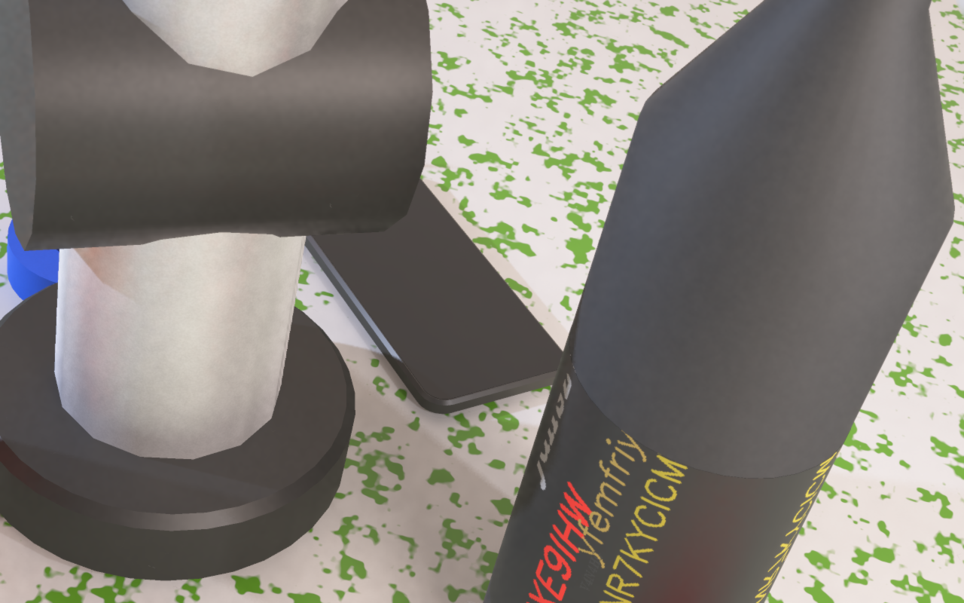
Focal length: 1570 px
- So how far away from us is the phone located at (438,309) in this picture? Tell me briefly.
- The phone located at (438,309) has a depth from the camera of 69.6 centimeters.
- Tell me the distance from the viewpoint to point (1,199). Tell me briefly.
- The camera sees point (1,199) at a depth of 70.5 centimeters.
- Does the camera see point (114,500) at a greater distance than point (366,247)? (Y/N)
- N.
